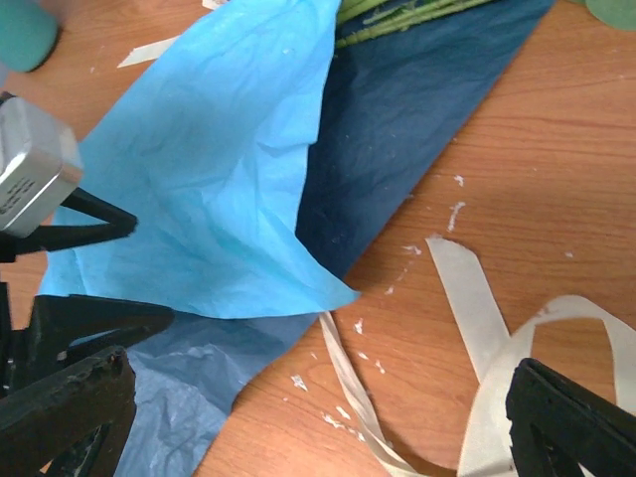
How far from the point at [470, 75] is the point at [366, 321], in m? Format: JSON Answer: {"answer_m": 0.177}
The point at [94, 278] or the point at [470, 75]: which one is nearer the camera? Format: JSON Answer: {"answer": "point at [470, 75]"}
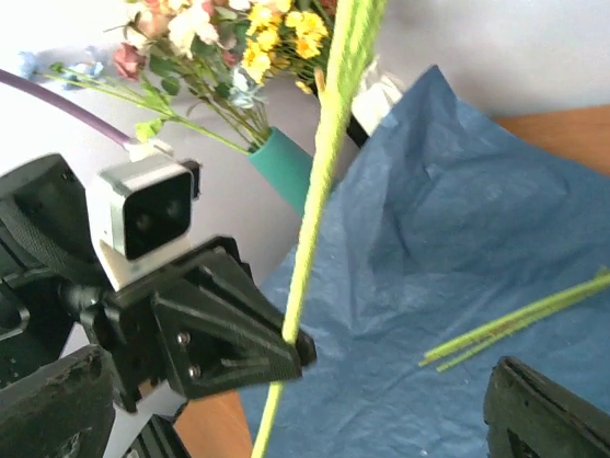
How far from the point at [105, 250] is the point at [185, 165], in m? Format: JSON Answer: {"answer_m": 0.060}
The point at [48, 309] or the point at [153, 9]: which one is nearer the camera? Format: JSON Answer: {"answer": "point at [48, 309]"}
